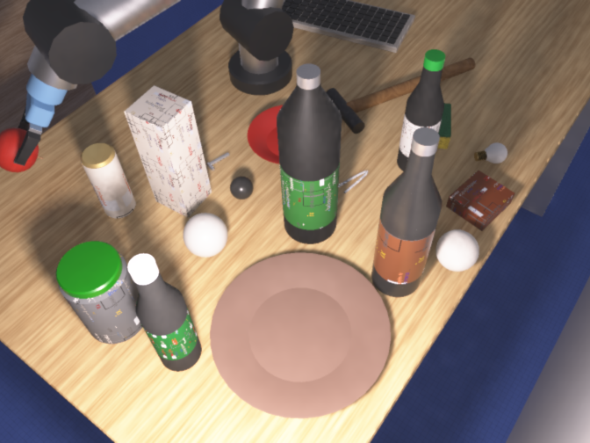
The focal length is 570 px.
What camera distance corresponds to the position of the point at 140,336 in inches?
32.81

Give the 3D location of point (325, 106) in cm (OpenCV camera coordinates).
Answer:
(3.9, -14.6, 72.6)

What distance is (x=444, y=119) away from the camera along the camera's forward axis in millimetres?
1034

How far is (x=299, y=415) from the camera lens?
739 millimetres

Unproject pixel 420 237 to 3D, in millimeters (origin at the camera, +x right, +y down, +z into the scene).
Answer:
(162, 21, 736)

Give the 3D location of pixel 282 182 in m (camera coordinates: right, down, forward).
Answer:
(-0.019, -0.058, 0.842)

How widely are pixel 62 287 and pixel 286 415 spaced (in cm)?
32.9

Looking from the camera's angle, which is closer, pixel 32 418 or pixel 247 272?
pixel 247 272

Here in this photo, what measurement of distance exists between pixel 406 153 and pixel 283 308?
34.7 cm

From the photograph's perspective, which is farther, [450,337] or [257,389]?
[450,337]

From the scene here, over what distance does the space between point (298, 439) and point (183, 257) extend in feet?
1.11

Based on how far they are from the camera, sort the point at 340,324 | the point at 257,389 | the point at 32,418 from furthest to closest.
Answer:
the point at 32,418 → the point at 340,324 → the point at 257,389

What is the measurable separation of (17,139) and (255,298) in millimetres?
471

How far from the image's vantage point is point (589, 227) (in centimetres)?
188.6

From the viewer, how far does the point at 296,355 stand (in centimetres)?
80.4

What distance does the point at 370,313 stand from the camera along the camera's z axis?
83.0 centimetres

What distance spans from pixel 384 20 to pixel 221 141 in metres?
0.48

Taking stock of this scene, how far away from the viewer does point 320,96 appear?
0.72 m

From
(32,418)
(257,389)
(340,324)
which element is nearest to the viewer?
(257,389)

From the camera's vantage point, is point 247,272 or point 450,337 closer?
point 247,272

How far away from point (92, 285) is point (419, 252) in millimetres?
427

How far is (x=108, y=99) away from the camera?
1148mm

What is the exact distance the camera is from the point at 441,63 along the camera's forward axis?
0.83m
